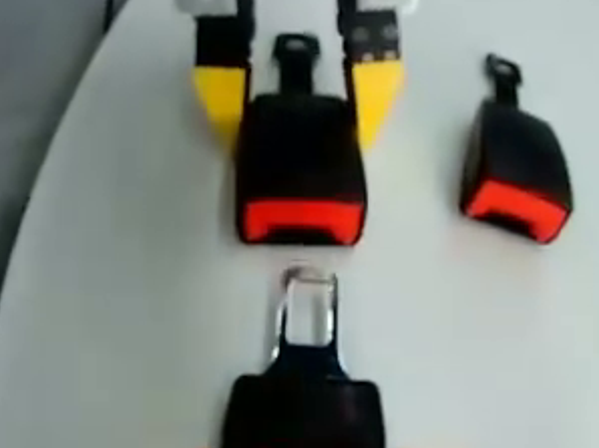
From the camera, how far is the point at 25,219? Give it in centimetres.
17.8 cm
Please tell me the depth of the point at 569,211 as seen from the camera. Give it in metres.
0.165 m
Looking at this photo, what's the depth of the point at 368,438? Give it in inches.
4.5 in
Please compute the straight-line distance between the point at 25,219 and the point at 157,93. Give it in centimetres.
10.4 cm
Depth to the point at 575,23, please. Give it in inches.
14.0 in
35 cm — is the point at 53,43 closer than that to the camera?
yes
